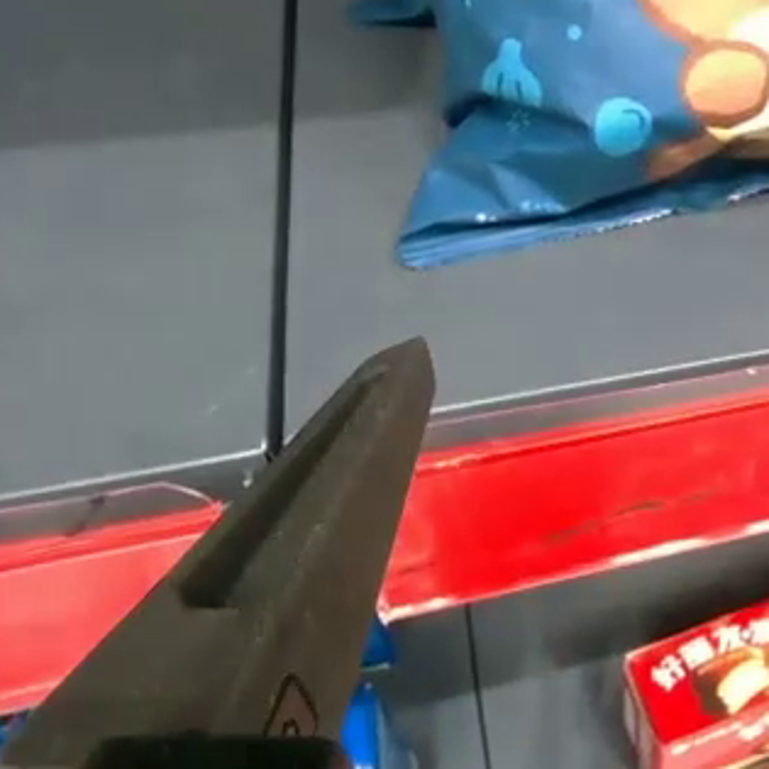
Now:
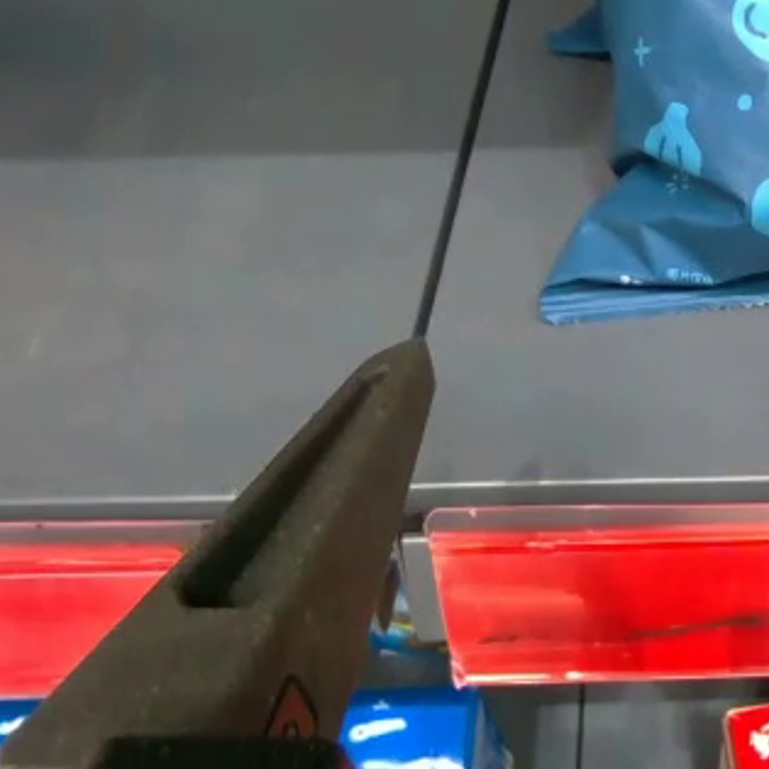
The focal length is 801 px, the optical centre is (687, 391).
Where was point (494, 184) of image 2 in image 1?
[323, 155]
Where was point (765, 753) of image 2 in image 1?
[668, 685]
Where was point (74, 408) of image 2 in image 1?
out of view
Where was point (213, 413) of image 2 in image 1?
[68, 401]
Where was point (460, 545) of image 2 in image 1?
hidden
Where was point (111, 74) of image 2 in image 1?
out of view
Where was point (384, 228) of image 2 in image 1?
[215, 203]
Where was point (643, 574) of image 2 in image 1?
[550, 475]
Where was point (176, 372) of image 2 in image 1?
[12, 368]
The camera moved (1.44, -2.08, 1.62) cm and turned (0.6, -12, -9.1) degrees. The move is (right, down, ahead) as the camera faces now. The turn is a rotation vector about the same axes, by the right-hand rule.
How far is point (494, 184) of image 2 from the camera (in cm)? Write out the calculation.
Same point in image 1: (323, 155)
Lens distortion: small
With the camera's turn undone = (323, 155) rotated by (-0.6, 12, 9.1) degrees = (548, 140)
Shift in x = 548 - 494 = 54 px
Pixels from centre = 548 - 687 = -139 px
Depth = (focal length * move right - pixels from centre * move ahead) / shift = (801 * 1.44 - (-139) * 1.62) / 54 = (1153.44 - (-225.18)) / 54 = 1378.62 / 54 = 25.5 cm
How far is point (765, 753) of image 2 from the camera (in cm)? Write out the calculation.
Same point in image 1: (668, 685)
Lens distortion: small
With the camera's turn undone = (668, 685) rotated by (-0.6, 12, 9.1) degrees = (789, 704)
Shift in y = 704 - 753 = -49 px
Pixels from centre = 704 - 391 = 313 px
Depth = (focal length * move down - pixels from centre * move ahead) / shift = (801 * (-2.08) - 313 * 1.62) / (-49) = (-1666.08 - 507.06) / (-49) = -2173.14 / (-49) = 44.3 cm
